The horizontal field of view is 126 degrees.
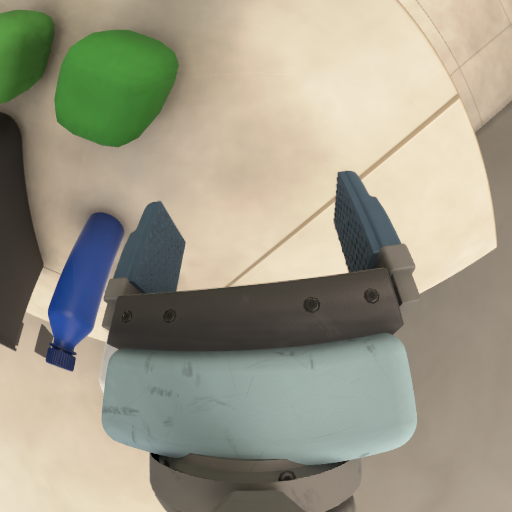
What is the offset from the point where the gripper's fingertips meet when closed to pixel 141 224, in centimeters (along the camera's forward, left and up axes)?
(-1.9, 5.6, -1.0)

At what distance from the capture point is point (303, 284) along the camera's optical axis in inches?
2.63

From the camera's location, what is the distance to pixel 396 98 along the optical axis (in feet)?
0.350

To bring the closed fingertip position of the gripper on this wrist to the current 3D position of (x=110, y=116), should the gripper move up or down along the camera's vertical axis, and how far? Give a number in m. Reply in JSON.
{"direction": "up", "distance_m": 0.032}

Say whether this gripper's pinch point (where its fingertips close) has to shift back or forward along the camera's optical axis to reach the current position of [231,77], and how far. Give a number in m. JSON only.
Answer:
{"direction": "back", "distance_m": 0.024}

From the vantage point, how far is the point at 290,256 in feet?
0.803

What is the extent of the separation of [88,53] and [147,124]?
1.86 inches

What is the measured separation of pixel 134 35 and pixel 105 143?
0.054 metres

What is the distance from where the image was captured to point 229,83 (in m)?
0.108

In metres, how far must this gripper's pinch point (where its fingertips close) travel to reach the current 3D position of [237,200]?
0.058

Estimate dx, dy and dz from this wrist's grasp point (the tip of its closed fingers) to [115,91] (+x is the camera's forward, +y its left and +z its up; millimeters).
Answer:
(-66, 52, 38)

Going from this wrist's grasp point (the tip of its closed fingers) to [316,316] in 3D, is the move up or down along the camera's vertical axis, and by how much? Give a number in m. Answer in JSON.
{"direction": "down", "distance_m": 0.042}

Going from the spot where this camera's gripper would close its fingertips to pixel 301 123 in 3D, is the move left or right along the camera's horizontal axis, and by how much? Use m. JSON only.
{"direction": "right", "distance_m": 0.031}

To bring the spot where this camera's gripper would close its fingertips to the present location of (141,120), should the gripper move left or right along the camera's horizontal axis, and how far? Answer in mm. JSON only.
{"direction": "left", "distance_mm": 48}

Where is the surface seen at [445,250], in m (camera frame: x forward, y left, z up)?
(0.239, -0.251, 0.007)

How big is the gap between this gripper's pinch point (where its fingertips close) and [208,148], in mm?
57

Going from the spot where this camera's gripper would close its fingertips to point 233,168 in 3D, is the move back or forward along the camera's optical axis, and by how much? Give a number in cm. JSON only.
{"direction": "forward", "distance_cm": 2.9}

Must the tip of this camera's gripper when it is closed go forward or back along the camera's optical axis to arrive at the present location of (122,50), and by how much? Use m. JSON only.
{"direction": "back", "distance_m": 0.075}

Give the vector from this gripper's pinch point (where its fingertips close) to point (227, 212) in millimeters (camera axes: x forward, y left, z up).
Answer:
(64, 21, 10)

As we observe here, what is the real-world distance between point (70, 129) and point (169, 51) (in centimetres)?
5.8
